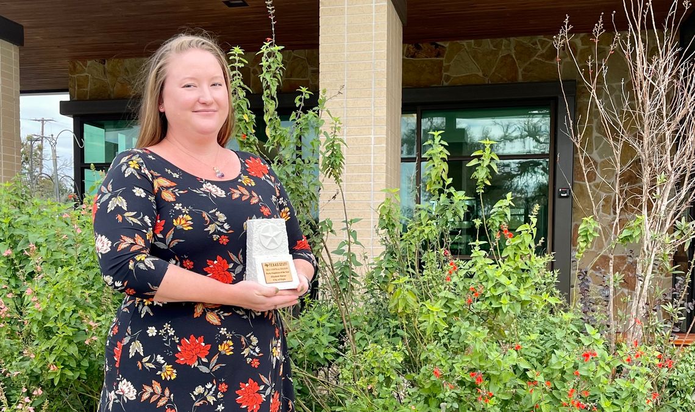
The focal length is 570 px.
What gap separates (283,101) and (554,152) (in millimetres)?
3652

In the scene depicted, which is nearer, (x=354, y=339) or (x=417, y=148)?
(x=354, y=339)

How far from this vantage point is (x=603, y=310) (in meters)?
3.41

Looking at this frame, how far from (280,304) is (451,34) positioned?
6.34m

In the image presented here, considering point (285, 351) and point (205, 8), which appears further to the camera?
point (205, 8)

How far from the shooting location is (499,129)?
7531 millimetres

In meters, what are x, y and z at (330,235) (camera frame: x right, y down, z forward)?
(-0.15, 0.26, 4.98)

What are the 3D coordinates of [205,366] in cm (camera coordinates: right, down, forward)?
(-38, 43, 153)

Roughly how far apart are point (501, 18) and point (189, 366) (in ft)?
19.5

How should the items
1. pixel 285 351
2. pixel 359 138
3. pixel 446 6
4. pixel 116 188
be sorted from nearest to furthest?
pixel 116 188
pixel 285 351
pixel 359 138
pixel 446 6

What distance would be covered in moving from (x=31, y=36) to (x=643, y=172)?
24.0 ft

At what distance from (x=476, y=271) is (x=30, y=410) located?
1.94 metres

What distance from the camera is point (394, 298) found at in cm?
227

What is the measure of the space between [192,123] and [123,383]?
2.35 ft

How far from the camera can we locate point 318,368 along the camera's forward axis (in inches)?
106

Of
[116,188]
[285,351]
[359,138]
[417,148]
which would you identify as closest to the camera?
[116,188]

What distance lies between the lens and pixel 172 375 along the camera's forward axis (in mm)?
1501

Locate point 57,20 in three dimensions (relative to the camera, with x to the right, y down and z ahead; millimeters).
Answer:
(-3385, -2159, 6672)

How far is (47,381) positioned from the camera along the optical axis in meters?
2.60

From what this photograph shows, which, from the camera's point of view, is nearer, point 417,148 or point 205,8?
point 205,8

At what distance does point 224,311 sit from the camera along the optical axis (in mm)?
1558

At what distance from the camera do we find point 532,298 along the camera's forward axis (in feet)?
6.82

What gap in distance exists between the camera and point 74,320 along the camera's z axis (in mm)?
2479
